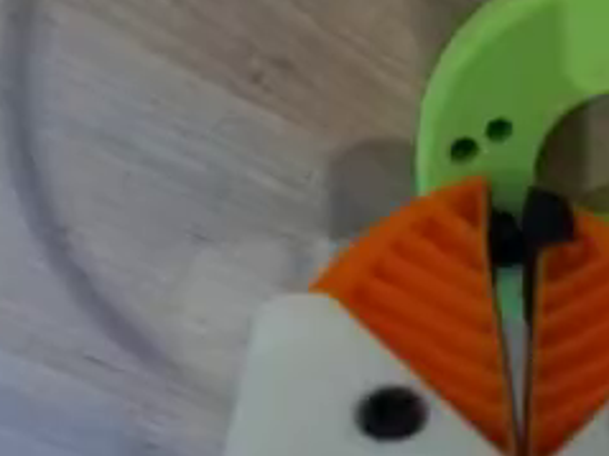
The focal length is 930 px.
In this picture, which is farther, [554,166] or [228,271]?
[228,271]

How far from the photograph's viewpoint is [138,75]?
21.6 cm

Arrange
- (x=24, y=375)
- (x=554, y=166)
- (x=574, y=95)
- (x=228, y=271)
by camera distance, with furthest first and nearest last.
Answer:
(x=24, y=375), (x=228, y=271), (x=554, y=166), (x=574, y=95)

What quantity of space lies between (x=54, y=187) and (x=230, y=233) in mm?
41

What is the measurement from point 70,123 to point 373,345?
101 mm

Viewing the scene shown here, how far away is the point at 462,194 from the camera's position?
0.600 ft

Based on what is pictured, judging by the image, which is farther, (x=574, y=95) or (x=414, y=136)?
(x=414, y=136)

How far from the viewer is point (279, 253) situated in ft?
0.761

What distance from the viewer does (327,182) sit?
0.727ft

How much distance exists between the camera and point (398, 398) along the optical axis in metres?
0.147

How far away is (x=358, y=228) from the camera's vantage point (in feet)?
0.742

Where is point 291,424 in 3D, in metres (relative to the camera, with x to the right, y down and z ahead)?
(-0.001, 0.029, 0.142)

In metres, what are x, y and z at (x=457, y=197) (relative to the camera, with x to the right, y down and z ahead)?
(0.030, -0.006, 0.183)

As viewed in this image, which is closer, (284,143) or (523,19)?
(523,19)

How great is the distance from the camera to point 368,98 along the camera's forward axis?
0.691ft

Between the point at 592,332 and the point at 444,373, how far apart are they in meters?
0.027

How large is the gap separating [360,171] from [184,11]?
52 mm

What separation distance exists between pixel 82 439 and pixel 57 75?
3.95 inches

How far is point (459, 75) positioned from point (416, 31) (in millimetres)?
21

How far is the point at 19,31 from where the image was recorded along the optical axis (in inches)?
8.44

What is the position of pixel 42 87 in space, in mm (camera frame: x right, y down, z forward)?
(-56, -31, 220)

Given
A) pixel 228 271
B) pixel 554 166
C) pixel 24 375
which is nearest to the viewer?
pixel 554 166

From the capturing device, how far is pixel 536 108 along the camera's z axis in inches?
7.18
